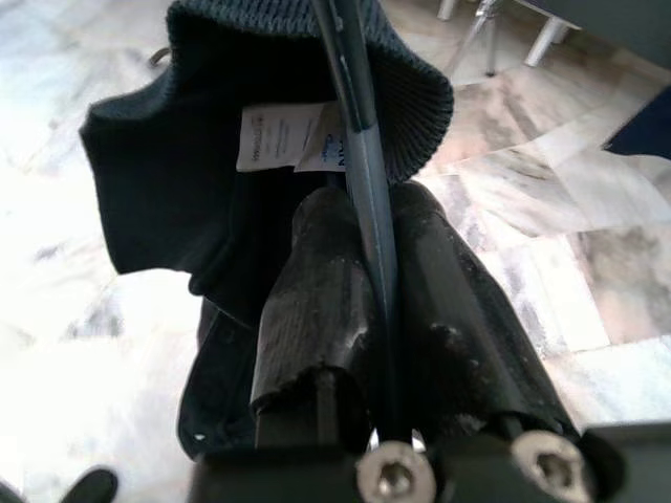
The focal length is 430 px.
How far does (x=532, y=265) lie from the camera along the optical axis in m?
1.009

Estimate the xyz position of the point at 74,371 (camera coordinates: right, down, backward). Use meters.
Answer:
(-0.487, 0.233, -0.780)

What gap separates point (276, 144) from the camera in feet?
0.385

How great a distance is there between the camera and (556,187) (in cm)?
116.9

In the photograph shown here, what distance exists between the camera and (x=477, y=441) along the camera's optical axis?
61 mm

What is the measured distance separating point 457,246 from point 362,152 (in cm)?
2.2

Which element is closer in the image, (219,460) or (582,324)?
(219,460)

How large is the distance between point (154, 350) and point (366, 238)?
853 millimetres

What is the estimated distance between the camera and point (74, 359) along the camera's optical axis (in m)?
0.791

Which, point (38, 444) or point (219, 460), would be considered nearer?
point (219, 460)

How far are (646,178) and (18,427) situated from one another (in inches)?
63.83

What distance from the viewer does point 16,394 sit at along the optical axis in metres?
0.750

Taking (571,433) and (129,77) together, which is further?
(129,77)

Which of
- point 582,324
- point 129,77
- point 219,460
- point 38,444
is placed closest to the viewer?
point 219,460

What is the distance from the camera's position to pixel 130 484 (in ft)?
2.286

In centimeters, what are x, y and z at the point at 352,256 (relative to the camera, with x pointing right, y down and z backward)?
(0.2, 0.2, -6.6)

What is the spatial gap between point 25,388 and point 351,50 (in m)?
0.938

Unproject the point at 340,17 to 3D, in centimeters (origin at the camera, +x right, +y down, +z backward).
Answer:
(0.0, -3.3, -6.0)

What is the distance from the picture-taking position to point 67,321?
826 millimetres

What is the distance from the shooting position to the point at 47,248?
899 millimetres

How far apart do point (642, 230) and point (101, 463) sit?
1339mm

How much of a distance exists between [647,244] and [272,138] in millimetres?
1277

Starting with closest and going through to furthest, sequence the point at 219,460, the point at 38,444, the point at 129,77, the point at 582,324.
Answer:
the point at 219,460, the point at 38,444, the point at 582,324, the point at 129,77
